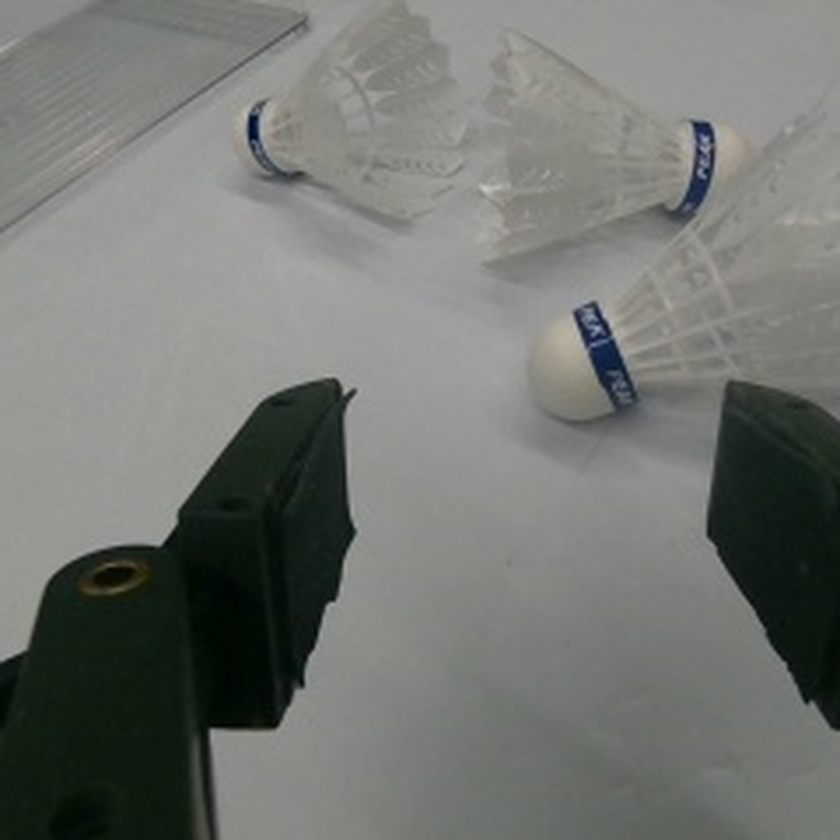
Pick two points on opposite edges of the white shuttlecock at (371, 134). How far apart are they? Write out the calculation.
Actual span ≈ 5.8 cm
Edge pixels: (312, 63), (431, 206)
Span in the image = √((431 − 312)² + (206 − 63)²) = 186 px
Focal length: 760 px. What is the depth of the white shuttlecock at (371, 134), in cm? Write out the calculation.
Depth = focal length × actual span / span in the image = 760 × 5.8 / 186 = 23.7 cm
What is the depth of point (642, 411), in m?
0.187
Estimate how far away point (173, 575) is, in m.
0.068
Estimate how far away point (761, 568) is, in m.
0.089
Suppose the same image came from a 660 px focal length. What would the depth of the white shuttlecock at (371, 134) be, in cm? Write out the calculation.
Depth = focal length × actual span / span in the image = 660 × 5.8 / 186 = 20.6 cm
